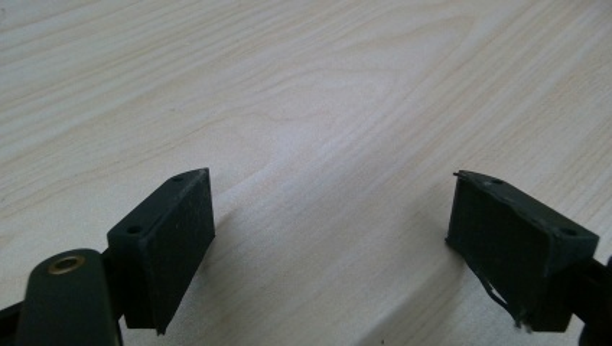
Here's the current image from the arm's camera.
Q1. Can you tell if the spot at pixel (x=39, y=221) is more than 20cm away from the camera?
A1. no

Q2. Is the spot at pixel (x=145, y=152) or is the spot at pixel (x=155, y=302) the farther one from the camera?
A2. spot at pixel (x=145, y=152)

Q3. More than 20cm between the camera and the spot at pixel (x=57, y=189)?
A3. no

Q4. How far is the spot at pixel (x=145, y=152) to the spot at pixel (x=48, y=250)? In centimeters, please.
A4. 4.5

Q5. Tell me: the spot at pixel (x=48, y=250) or the spot at pixel (x=111, y=117), which is nearer the camera?
A5. spot at pixel (x=48, y=250)

Q6. The spot at pixel (x=445, y=160): more than 7cm from the lens or not?
A6. yes

